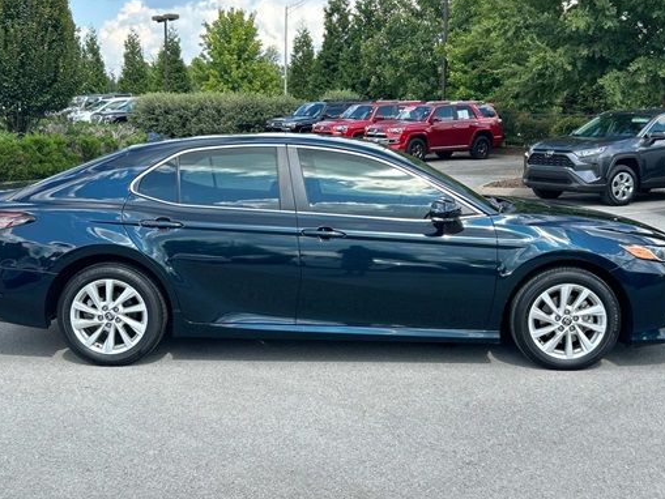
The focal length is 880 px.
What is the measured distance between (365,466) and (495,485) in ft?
2.08

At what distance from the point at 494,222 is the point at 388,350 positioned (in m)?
1.21

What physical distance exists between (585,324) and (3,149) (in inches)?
624

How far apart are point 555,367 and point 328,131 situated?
2201 centimetres

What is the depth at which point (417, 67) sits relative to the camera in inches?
1672

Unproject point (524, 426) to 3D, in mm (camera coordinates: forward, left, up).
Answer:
(4789, -1052, -970)

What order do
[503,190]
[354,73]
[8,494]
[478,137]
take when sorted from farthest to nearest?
[354,73] → [478,137] → [503,190] → [8,494]

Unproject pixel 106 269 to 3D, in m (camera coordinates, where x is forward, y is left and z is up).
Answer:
(5.76, 1.47, -0.13)

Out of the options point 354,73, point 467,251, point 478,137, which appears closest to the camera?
point 467,251

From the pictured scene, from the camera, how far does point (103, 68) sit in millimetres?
74944

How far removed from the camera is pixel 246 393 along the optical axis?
5.31 m

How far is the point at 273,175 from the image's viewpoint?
5892mm

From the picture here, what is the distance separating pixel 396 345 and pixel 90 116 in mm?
30839

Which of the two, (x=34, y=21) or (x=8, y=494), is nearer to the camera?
(x=8, y=494)

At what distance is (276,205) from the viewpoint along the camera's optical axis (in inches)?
229

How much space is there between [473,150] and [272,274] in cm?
2289

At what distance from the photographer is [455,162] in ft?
88.2

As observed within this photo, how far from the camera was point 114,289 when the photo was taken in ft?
19.0

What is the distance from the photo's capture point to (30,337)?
656 cm

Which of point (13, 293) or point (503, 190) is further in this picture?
point (503, 190)

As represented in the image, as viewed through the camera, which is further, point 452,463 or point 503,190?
point 503,190

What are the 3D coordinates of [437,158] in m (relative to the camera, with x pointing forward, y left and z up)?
(28.46, -3.39, 2.94)

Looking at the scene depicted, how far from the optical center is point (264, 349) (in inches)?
248
